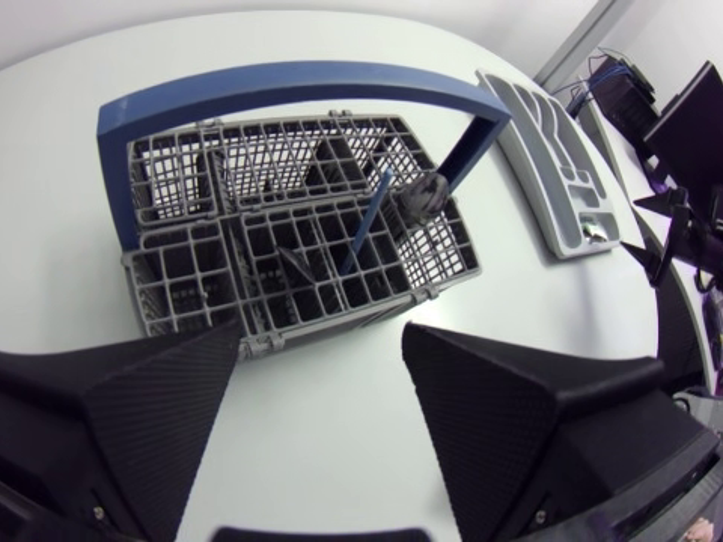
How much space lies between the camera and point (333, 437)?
269mm

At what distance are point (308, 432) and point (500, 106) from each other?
27.6cm

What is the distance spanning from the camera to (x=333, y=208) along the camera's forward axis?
207 mm

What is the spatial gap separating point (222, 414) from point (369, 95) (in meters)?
0.25

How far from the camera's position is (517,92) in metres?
0.54

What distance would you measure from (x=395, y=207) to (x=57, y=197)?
328mm

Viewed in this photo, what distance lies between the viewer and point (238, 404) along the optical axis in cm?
25.0

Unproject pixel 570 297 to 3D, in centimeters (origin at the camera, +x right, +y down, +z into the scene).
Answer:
(32.3, 4.6, 45.5)

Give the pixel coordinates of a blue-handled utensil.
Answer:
(365, 226)

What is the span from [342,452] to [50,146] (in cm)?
44.7

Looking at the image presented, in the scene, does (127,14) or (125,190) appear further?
(127,14)

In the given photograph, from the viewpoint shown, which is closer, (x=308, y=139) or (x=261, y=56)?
(x=308, y=139)

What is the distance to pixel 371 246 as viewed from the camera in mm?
207

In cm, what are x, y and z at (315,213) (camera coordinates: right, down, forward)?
(-2.7, -3.5, 20.0)

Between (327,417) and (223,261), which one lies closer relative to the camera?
(223,261)

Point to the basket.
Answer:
(178, 190)

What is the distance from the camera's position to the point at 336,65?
0.11m

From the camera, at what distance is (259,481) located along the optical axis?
232 millimetres

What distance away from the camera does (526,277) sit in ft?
1.40
